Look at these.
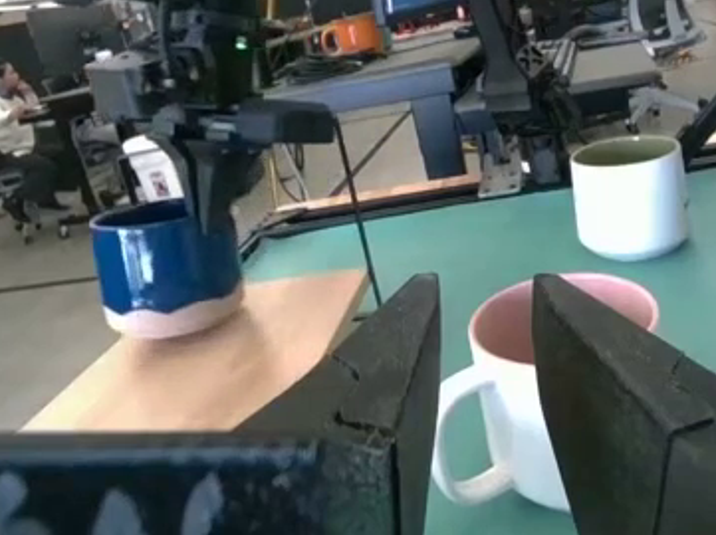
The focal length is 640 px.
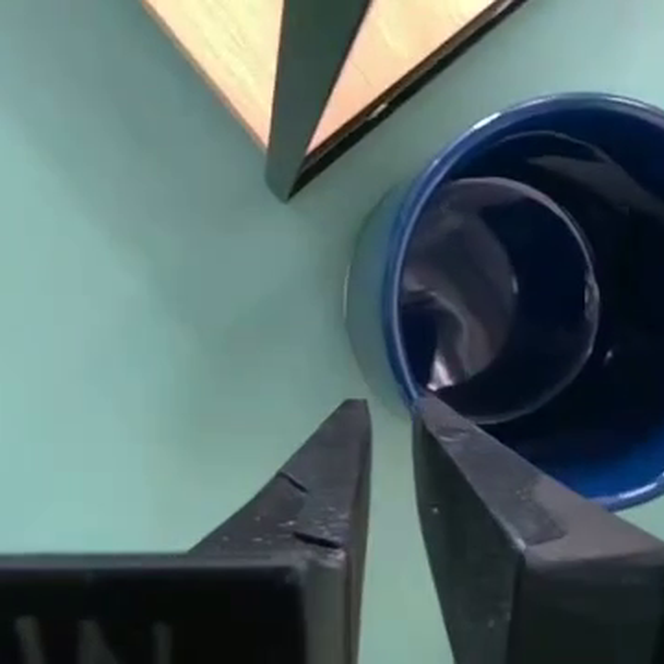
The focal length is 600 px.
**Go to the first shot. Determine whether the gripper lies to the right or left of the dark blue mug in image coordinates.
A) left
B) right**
B) right

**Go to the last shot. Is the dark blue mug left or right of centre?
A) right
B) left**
A) right

